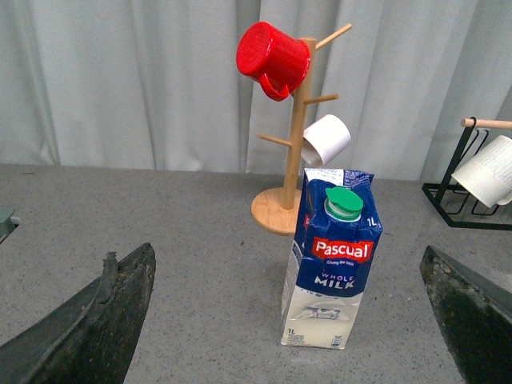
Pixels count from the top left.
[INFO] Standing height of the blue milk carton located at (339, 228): 19.9 cm
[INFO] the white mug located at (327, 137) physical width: 8.6 cm
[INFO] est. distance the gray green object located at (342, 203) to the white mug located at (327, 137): 25.5 cm
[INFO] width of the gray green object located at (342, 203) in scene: 3.2 cm
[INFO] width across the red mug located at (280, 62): 6.6 cm
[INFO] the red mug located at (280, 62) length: 9.4 cm
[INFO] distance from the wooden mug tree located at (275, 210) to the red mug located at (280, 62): 26.5 cm
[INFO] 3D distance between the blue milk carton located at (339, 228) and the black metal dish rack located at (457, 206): 49.4 cm
